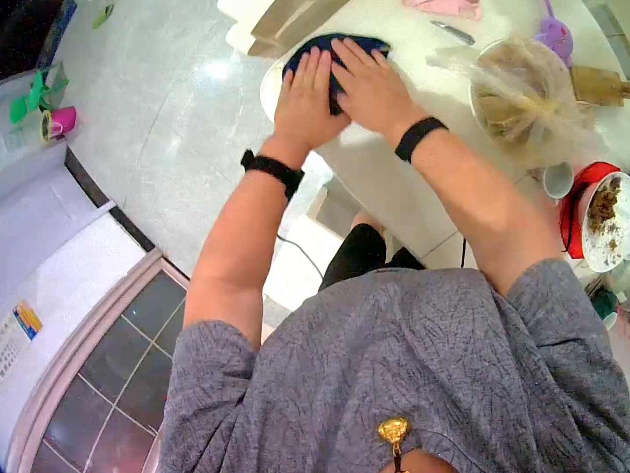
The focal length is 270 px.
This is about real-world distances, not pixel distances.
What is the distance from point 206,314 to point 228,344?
4.6 cm

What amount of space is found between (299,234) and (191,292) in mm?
559

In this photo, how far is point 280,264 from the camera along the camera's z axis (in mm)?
960

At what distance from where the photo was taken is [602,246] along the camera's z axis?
11.88 inches

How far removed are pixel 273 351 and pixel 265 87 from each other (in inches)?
15.82

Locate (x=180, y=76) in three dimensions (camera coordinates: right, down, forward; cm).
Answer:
(-76.5, -87.1, 115.0)

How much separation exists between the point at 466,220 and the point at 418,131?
4.85 inches

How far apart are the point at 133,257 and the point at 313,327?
160.6 cm

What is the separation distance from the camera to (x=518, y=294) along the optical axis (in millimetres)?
171

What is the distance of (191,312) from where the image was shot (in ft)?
0.837

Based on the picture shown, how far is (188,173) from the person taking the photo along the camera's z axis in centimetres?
129.7

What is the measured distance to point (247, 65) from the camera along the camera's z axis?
41.34 inches

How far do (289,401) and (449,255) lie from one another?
409 millimetres

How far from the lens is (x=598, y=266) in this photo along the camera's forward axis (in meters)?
0.305

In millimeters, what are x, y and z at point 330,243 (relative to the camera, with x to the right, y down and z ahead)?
(44, 21, 773)

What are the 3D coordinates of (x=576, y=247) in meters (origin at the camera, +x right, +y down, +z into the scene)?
(0.513, 0.011, 0.343)

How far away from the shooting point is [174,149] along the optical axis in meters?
1.276

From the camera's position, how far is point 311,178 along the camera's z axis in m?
1.289
